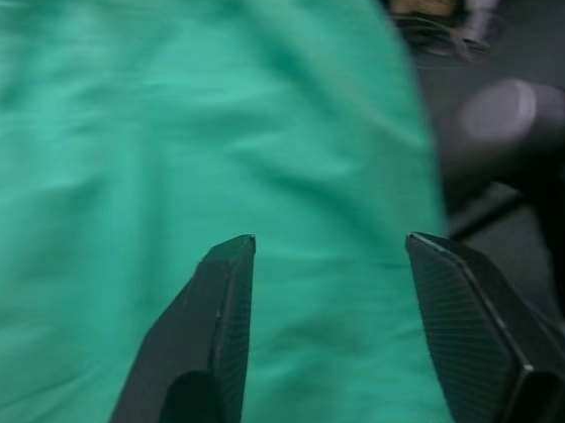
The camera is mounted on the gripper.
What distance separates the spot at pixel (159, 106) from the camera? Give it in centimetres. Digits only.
18.3
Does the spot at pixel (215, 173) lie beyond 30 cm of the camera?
Nope
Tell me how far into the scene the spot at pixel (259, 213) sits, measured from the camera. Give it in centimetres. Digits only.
15.8
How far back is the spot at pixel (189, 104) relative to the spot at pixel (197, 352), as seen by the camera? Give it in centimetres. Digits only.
12.2
